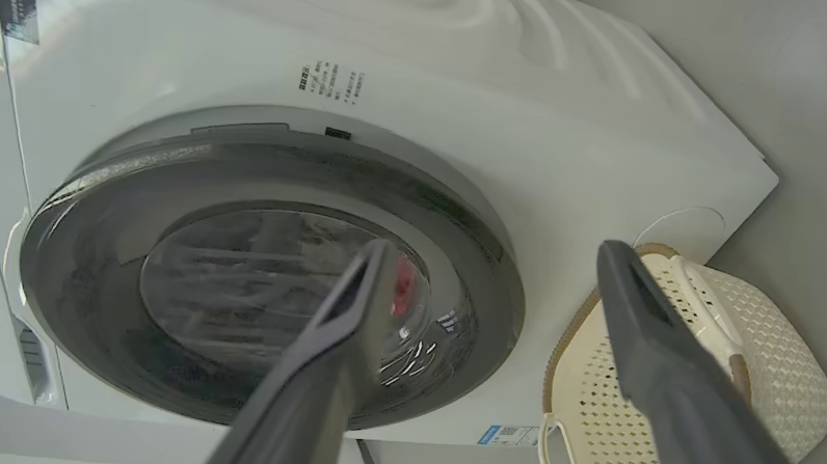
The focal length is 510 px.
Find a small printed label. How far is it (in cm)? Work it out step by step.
Position in the image: (325, 82)
Edges: (301, 72), (361, 90)
Apparent size = sqrt((361 - 301)**2 + (90 - 72)**2) = 63 px
Physical size ~ 4.6 cm
Distance from the camera = focal length * physical size / apparent size = 510 * 4.6 / 63 = 37.2 cm
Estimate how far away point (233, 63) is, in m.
0.384
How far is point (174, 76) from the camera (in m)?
0.384
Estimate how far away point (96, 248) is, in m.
0.436
